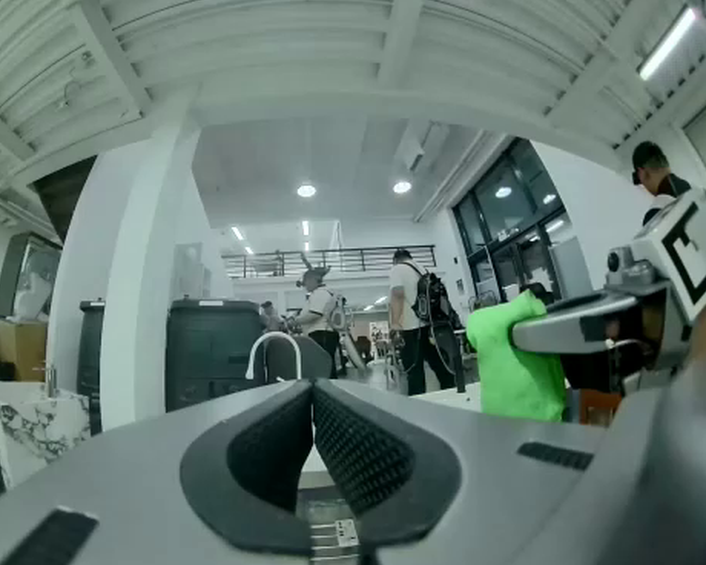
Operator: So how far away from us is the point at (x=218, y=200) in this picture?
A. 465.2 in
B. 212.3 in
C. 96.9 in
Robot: B
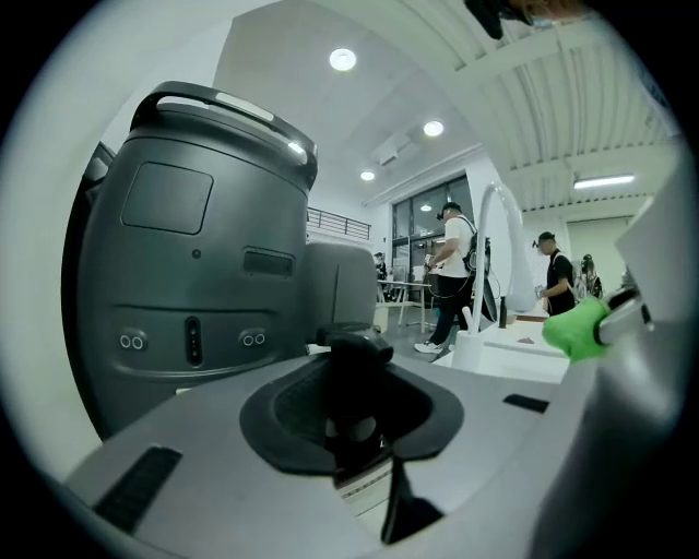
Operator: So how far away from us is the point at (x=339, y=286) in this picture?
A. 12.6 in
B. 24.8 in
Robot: B
